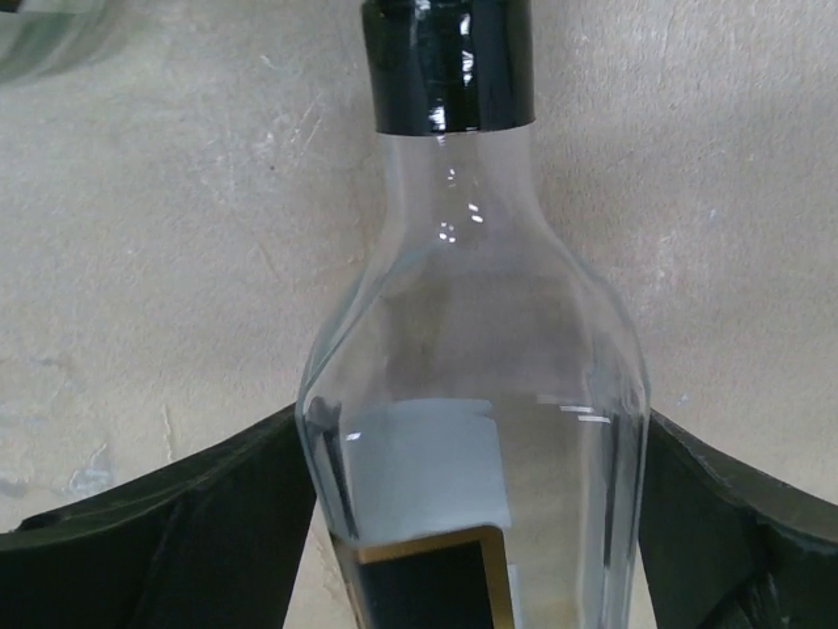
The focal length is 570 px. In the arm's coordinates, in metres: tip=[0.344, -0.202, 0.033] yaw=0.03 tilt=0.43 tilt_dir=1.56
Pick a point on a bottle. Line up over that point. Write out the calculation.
Bottle: at (470, 328)
Where the gripper would land: (474, 410)
Gap right in the picture ≈ 0.000 m
Gap up in the picture ≈ 0.026 m
Picture right, in the arm's axes = (cos(yaw), sin(yaw)) = (cos(0.03), sin(0.03)) = (1.000, 0.030)
Picture up, in the arm's axes = (-sin(yaw), cos(yaw)) = (-0.030, 1.000)
Move = gap right × picture right + gap up × picture up = 0.000 × (1.000, 0.030) + 0.026 × (-0.030, 1.000) = (-0.001, 0.026) m
Target = tip + move = (0.344, -0.202) + (-0.001, 0.026) = (0.343, -0.176) m
Length of the move = √((-0.001)² + 0.026²) = 0.026 m
Lined up before moving (within 0.02 m)? 0.026 ≥ 0.02, so no
